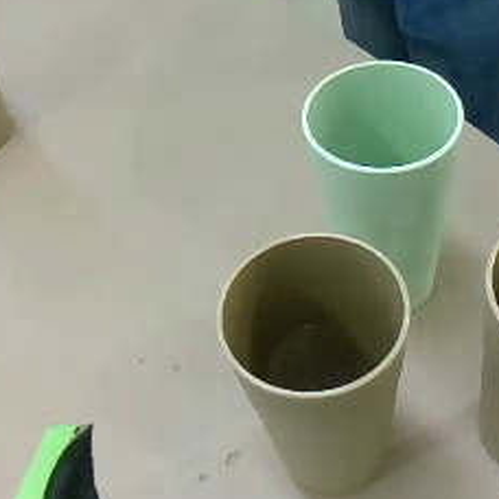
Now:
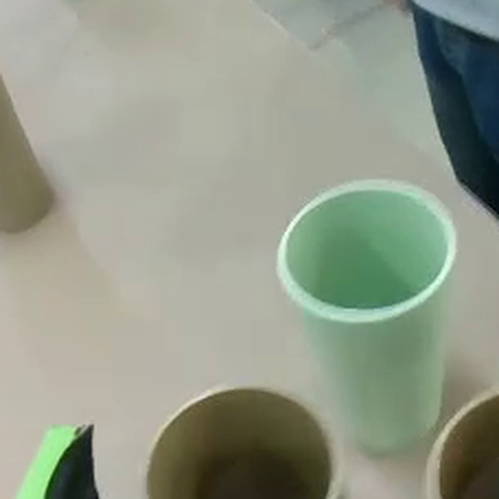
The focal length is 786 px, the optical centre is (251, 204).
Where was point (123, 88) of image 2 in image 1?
[68, 17]
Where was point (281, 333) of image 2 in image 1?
[267, 227]
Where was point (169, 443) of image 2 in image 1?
[228, 301]
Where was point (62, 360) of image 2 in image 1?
[49, 274]
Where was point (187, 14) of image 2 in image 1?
out of view
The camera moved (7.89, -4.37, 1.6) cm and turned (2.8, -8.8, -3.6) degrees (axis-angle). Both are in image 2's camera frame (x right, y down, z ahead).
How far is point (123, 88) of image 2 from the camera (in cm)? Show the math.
In image 1: (68, 17)
Lens distortion: too large to triangulate
Estimated depth: about 82.5 cm
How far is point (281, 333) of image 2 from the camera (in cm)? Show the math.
In image 1: (267, 227)
Lens distortion: small
Without the rotation = (267, 227) rotated by (-2.8, 8.8, 3.6) degrees = (387, 271)
Disparity in x = 387 - 281 = 106 px
Pixels from centre = 387 - 251 = 136 px
Depth = (focal length * move right - pixels from centre * move ahead) / disparity = (786 * 7.89 - 136 * 1.6) / 106 = (6201.54 - 217.6) / 106 = 5983.94 / 106 = 56.5 cm
